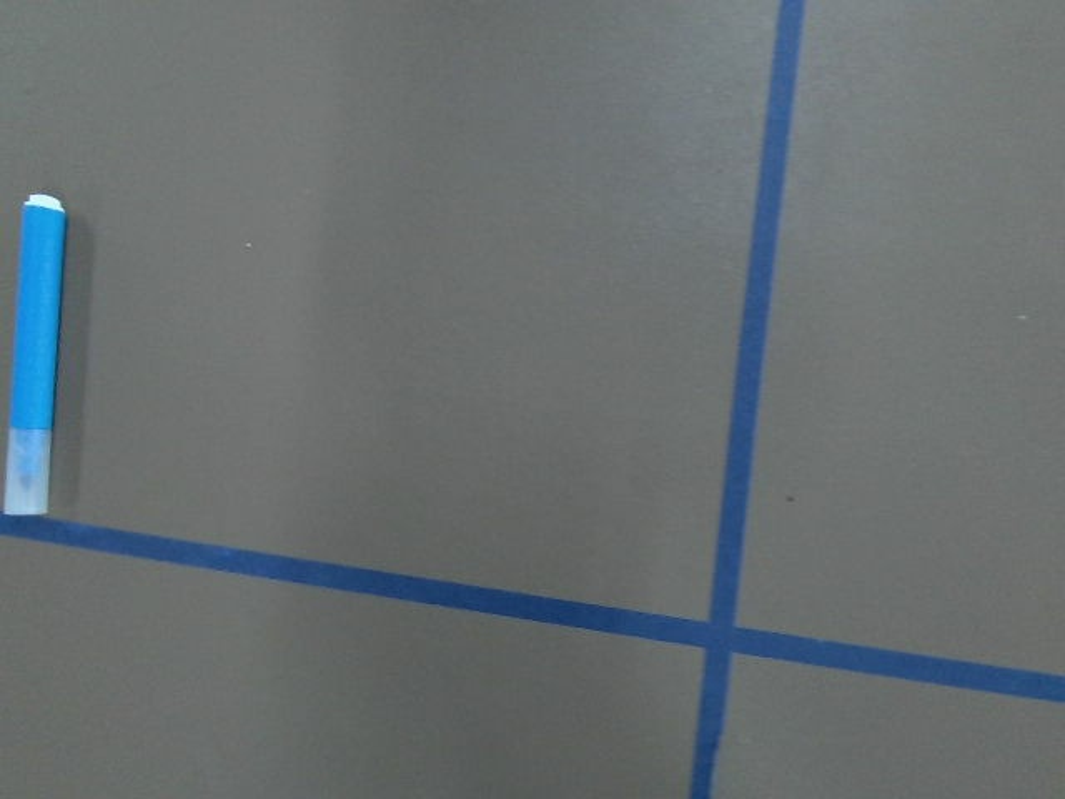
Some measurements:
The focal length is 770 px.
<question>What's the end-to-end length of the blue pen at column 42, row 212? Tell me briefly.</question>
<answer>Best guess, 13.4 cm.</answer>
